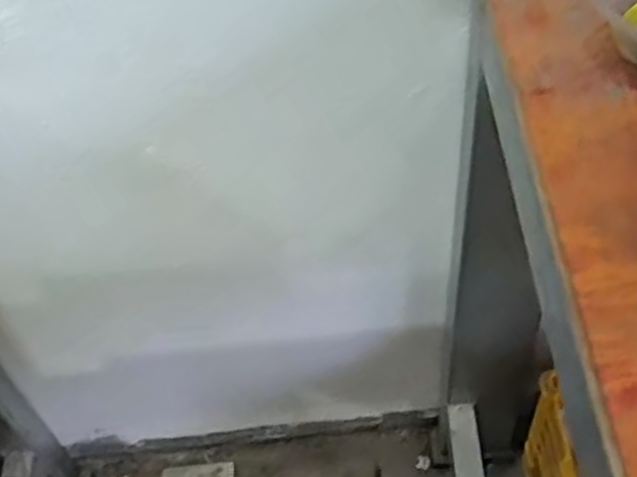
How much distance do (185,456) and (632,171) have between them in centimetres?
87.9

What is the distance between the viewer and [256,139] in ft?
2.384

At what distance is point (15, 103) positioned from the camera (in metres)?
0.674

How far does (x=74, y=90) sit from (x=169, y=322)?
1.107 feet

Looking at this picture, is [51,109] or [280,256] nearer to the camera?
[51,109]

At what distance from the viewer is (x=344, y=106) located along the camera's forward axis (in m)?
0.699

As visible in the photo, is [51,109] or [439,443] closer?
[51,109]

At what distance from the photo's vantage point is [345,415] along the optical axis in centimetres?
109.2

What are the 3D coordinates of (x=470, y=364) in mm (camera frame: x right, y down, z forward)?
(220, 182, 1096)

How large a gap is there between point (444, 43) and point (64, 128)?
1.074 feet

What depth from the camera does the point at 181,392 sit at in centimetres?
105.5

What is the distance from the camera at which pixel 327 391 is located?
1.071 m

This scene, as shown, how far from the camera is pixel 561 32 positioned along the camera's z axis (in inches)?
19.60

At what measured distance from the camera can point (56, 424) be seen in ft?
3.470

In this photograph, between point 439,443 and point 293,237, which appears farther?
point 439,443

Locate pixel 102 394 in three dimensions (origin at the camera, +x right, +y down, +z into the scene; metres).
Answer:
(-0.280, 0.206, 1.036)

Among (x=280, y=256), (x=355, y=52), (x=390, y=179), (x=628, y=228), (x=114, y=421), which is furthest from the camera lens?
(x=114, y=421)

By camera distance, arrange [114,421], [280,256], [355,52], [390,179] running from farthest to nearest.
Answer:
1. [114,421]
2. [280,256]
3. [390,179]
4. [355,52]

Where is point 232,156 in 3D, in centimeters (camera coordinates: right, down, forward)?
(-7.7, -7.4, 73.8)

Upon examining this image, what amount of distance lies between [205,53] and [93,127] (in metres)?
0.116

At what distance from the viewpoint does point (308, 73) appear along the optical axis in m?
0.688

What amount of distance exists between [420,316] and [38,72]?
0.500m

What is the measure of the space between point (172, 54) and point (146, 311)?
34.3 centimetres
